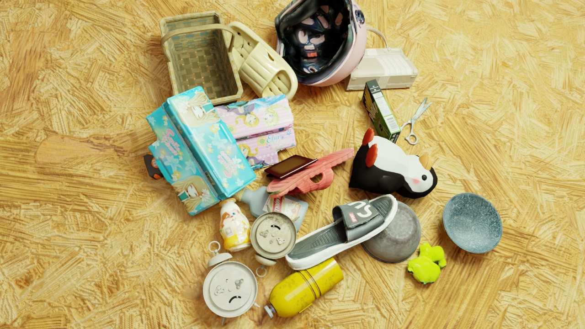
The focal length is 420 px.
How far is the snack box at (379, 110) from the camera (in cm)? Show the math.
Opposite edges: (366, 83), (395, 143)
Physical span ≈ 16.0 cm
Apparent span = √((395 − 366)² + (143 − 83)²) = 67 px
Distance = focal length × physical span / apparent span = 420 × 16.0 / 67 = 100.3 cm
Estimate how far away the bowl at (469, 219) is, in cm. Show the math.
Opposite edges: (472, 193), (472, 253)
Physical span ≈ 13.4 cm
Apparent span = 253 − 193 = 60 px
Distance = focal length × physical span / apparent span = 420 × 13.4 / 60 = 93.8 cm
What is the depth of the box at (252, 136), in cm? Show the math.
Opposite edges: (219, 115), (288, 100)
Physical span ≈ 15.8 cm
Apparent span = √((288 − 219)² + (115 − 100)²) = 71 px
Distance = focal length × physical span / apparent span = 420 × 15.8 / 71 = 93.5 cm
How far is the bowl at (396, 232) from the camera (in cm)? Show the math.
Opposite edges: (413, 211), (373, 257)
Physical span ≈ 13.4 cm
Apparent span = √((413 − 373)² + (257 − 211)²) = 61 px
Distance = focal length × physical span / apparent span = 420 × 13.4 / 61 = 92.3 cm
